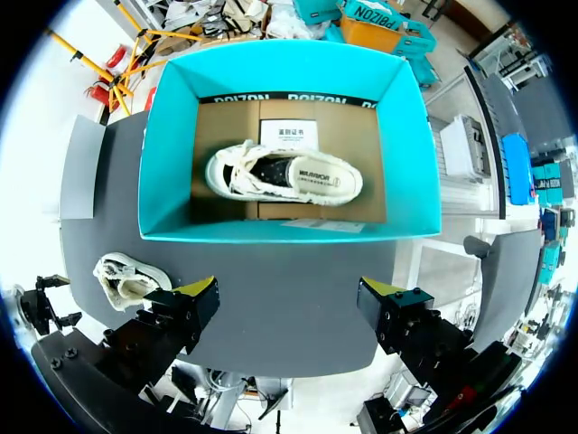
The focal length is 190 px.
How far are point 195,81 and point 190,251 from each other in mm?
337

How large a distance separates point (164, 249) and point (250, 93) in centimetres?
36.9

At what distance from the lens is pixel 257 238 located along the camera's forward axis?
0.634 ft

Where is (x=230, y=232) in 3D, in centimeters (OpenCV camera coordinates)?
(-7.1, 2.1, 21.9)

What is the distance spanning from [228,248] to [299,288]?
0.517 ft

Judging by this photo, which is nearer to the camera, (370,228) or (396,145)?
(370,228)

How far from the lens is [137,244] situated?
34.6 cm

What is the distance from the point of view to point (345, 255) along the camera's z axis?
13.79 inches

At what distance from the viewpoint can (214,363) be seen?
1.152ft

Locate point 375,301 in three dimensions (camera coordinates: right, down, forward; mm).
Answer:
(46, 47, 88)

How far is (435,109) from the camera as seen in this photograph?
101.8 centimetres

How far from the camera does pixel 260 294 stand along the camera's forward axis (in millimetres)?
350

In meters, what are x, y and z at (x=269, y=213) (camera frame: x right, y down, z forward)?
(-0.037, -0.002, 0.347)

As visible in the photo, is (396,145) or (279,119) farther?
(279,119)

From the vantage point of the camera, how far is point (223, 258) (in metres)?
0.35

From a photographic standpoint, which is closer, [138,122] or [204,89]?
[204,89]

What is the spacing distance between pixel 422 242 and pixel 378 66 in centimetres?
113.1

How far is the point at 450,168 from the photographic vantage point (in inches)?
39.11

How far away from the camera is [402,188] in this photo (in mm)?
287

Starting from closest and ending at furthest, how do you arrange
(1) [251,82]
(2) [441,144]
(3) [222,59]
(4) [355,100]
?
(3) [222,59] < (1) [251,82] < (4) [355,100] < (2) [441,144]

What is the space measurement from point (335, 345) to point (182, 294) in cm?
41.2

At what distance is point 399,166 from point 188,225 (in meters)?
0.40

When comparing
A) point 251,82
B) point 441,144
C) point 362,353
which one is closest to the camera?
point 251,82
